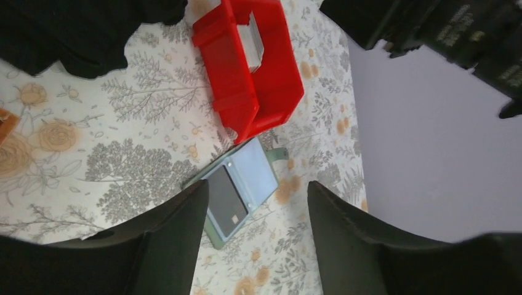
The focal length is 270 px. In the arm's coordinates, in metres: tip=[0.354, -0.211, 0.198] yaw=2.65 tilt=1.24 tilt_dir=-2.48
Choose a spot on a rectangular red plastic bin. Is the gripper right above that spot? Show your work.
Rectangular red plastic bin: at (248, 93)
Where the gripper would land: (119, 188)
Gap right in the picture ≈ 0.104 m
Gap up in the picture ≈ 0.113 m
Picture right, in the arm's axes = (cos(yaw), sin(yaw)) = (cos(2.65), sin(2.65)) = (-0.882, 0.472)
Picture up, in the arm's axes = (-sin(yaw), cos(yaw)) = (-0.472, -0.882)
Move = gap right * picture right + gap up * picture up = 0.104 * (-0.882, 0.472) + 0.113 * (-0.472, -0.882) = (-0.145, -0.051) m
Goal = tip + move = (0.354, -0.211) + (-0.145, -0.051) = (0.209, -0.262) m
Length of the move = sqrt((-0.145)^2 + (-0.051)^2) = 0.154 m
Lined up (within 0.02 m)? 0.154 >= 0.02, so no
